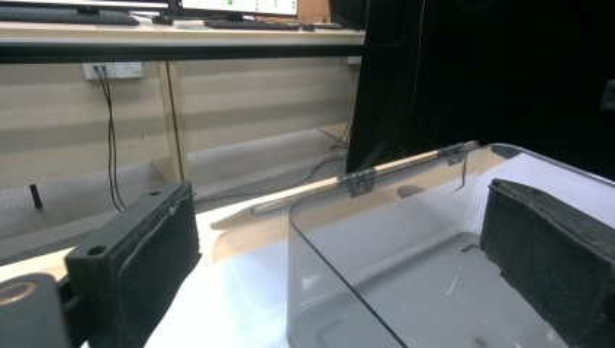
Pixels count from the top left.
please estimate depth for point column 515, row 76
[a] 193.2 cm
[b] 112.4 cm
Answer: b
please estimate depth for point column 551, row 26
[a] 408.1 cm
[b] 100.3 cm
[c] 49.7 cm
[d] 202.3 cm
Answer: b
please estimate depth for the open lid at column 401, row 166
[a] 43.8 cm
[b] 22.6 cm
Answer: b
